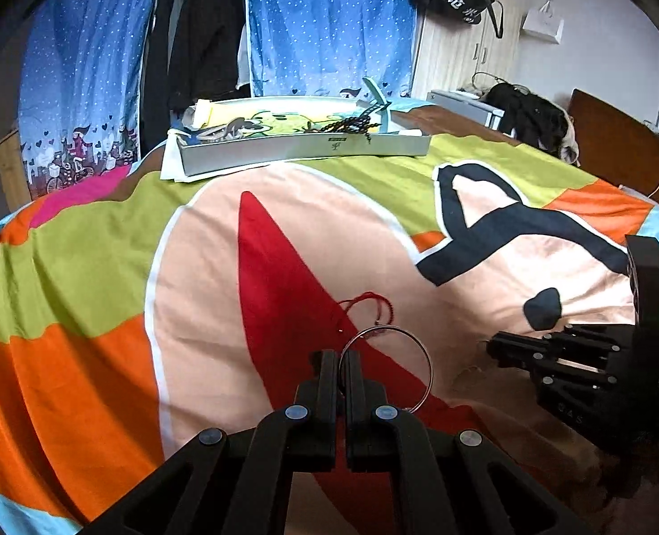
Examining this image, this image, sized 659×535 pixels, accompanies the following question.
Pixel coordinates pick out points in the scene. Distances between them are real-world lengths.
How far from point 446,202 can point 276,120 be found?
0.316 metres

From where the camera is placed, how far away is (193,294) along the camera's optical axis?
0.206 m

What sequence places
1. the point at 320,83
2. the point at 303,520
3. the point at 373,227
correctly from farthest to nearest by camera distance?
1. the point at 320,83
2. the point at 373,227
3. the point at 303,520

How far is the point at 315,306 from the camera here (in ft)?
0.802

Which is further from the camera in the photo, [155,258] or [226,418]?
[155,258]

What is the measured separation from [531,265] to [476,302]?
12.3cm

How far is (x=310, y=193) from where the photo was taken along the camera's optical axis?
29.2 cm

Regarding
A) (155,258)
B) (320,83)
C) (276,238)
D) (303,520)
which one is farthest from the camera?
(320,83)

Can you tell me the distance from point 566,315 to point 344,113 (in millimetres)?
542

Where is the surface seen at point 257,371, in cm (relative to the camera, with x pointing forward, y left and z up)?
(19.3, 5.5, -7.8)

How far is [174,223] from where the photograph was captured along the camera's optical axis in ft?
0.762

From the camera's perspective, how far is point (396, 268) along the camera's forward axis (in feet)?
0.932

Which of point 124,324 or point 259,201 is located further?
point 259,201

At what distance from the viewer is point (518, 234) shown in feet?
1.067

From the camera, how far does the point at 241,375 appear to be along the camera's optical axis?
0.611 ft

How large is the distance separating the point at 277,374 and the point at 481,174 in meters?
0.442

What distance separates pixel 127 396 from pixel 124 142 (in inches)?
38.38

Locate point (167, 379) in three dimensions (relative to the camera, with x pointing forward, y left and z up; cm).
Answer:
(16.9, 12.4, -8.2)

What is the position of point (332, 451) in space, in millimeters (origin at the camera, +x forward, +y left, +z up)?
(64, -1, -51)

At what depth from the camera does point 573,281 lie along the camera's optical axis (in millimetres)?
291

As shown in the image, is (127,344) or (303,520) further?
(127,344)

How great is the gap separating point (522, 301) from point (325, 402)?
32.9 cm

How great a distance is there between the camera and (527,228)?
34.2 centimetres
